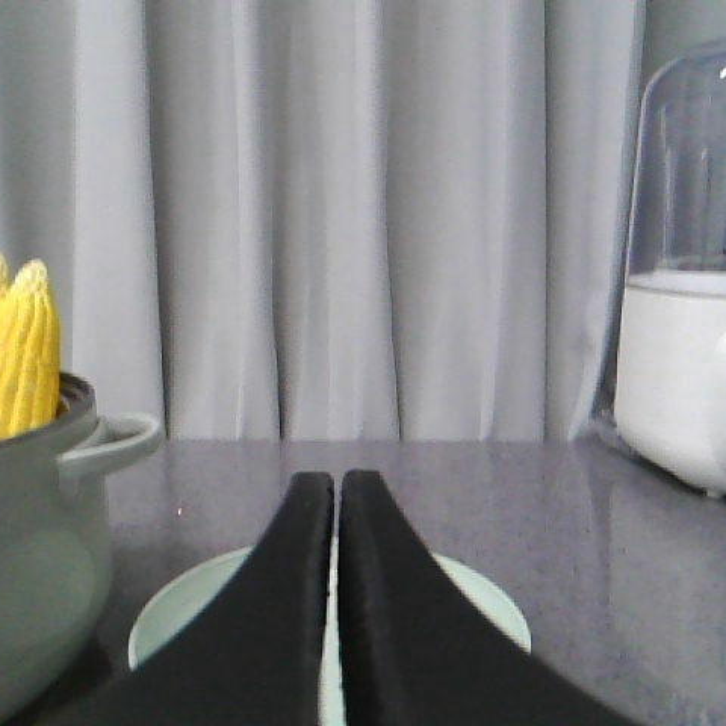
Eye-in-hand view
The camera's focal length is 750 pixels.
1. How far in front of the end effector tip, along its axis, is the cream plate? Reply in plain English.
23.2 cm or so.
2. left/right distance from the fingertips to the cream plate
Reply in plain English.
Around 8.4 cm to the left.
